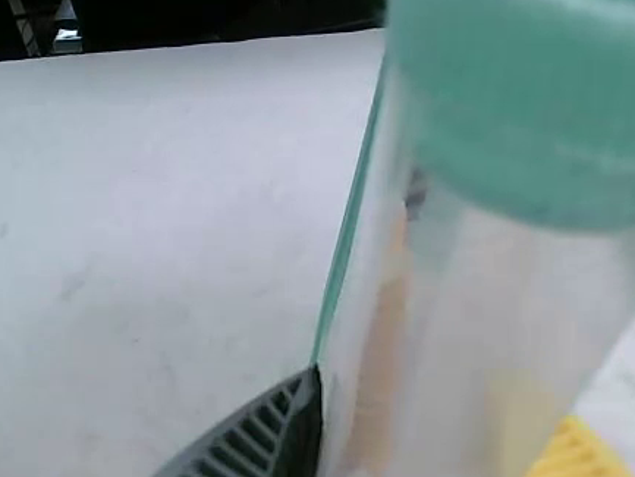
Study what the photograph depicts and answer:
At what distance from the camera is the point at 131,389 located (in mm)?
271

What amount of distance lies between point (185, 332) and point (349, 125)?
168 mm

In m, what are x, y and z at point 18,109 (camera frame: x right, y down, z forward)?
(-0.172, -0.074, 0.398)

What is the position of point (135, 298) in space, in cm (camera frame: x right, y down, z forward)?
(-8.1, 2.7, 30.4)

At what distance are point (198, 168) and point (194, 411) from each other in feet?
0.485

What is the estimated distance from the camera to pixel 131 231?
333mm

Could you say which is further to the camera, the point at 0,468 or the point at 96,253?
the point at 96,253

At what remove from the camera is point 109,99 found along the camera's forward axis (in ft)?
1.334

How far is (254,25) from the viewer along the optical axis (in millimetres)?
599

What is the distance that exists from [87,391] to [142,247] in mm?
79

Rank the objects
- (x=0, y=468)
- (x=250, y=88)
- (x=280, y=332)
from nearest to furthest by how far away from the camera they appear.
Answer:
1. (x=0, y=468)
2. (x=280, y=332)
3. (x=250, y=88)

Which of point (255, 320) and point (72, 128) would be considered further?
point (72, 128)

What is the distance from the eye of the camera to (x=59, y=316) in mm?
297

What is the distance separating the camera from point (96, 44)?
626 mm

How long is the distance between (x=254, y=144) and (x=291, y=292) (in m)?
0.110

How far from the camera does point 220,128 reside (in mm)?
390

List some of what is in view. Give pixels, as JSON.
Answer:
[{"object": "pouch", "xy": [587, 91]}]

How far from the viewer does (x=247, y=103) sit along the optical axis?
40.7cm
